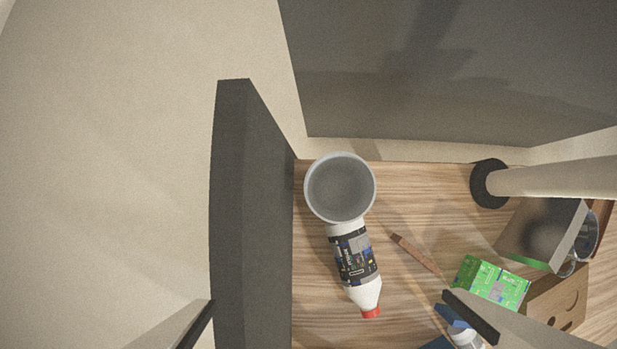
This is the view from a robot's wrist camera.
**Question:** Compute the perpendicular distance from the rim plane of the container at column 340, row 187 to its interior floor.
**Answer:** 12.7 cm

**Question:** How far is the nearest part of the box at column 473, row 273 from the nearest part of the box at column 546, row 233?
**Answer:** 2.1 cm

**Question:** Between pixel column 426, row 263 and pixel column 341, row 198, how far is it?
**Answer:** 16.7 cm

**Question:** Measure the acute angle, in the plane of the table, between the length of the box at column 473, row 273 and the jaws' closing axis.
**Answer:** 26 degrees

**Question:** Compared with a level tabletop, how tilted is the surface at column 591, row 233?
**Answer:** 89 degrees

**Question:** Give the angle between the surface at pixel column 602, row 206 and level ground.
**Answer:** 1 degree

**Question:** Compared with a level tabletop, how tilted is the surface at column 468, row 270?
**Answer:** 90 degrees

